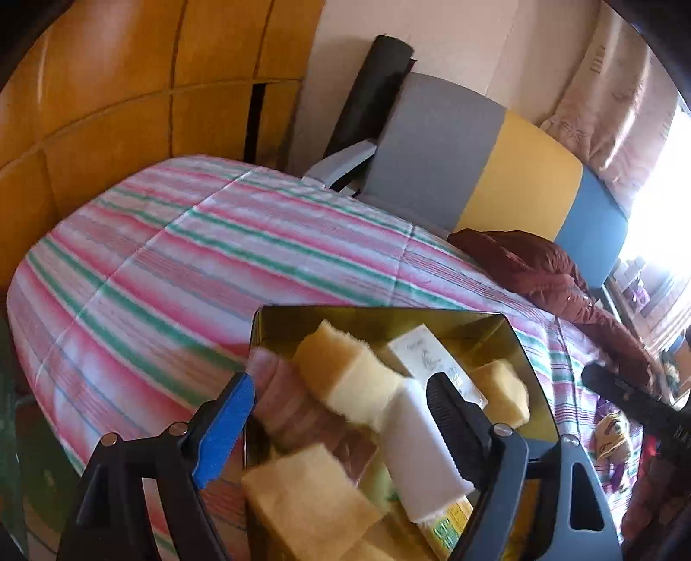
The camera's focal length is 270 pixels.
Looking through the camera, pixel <440, 411> is about 9.7cm away.
From pixel <331, 87> to pixel <431, 368> it is 130.0cm.
The Euclidean distance from pixel <507, 357> to pixel <440, 411> measures 22.1cm.
In this photo, of pixel <392, 200> and pixel <190, 182>, the one closer to the camera is pixel <190, 182>.
Pixel <350, 510> appears at a camera distance of 11.2cm.
For pixel <431, 368> versus pixel <331, 87>, the deeper object is pixel <331, 87>.
